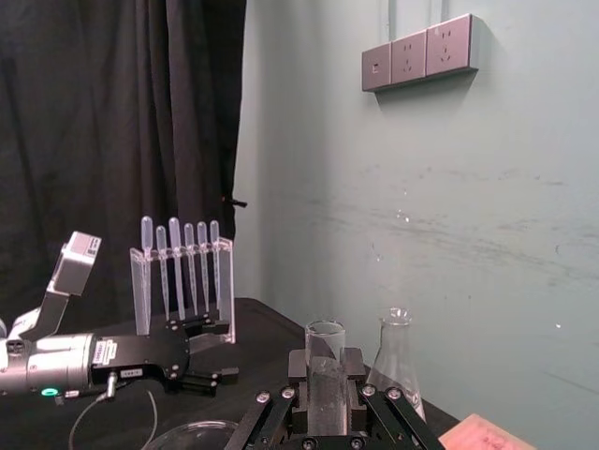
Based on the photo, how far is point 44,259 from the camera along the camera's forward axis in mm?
1102

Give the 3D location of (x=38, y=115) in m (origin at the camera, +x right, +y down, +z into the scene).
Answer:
(-0.751, -0.327, 1.037)

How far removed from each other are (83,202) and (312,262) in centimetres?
72.5

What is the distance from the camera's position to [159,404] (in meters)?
0.51

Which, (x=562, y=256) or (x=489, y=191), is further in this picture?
(x=489, y=191)

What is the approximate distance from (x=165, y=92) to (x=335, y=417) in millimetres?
999

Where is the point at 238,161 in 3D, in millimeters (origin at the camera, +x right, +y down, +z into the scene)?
(-266, -284, 1517)

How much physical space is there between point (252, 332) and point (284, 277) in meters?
0.59

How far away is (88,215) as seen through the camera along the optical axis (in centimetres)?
112.8

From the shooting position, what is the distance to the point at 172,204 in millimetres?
1041

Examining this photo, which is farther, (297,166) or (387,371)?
(297,166)

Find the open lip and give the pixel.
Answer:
(325,329)

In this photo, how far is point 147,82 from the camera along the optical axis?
3.306 ft

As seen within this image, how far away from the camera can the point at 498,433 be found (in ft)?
1.23

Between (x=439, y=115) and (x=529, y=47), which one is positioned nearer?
(x=529, y=47)

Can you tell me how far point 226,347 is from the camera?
67.2 centimetres

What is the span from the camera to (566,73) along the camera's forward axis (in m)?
0.56

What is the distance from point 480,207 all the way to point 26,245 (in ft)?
4.00
